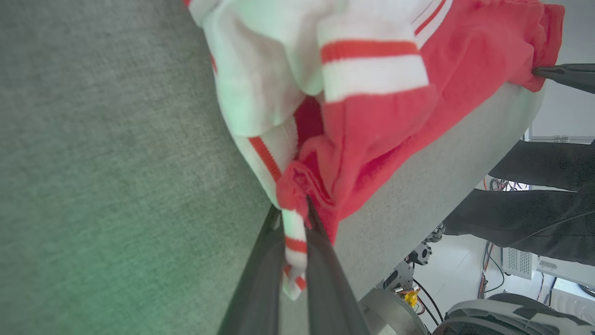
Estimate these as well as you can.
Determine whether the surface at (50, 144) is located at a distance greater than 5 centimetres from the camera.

Yep

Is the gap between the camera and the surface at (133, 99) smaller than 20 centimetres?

Yep

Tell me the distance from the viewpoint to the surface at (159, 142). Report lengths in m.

0.094 metres

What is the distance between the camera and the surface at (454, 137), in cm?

21.2 centimetres

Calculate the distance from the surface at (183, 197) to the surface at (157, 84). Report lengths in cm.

4.9 centimetres

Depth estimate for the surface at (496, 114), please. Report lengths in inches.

10.1 inches

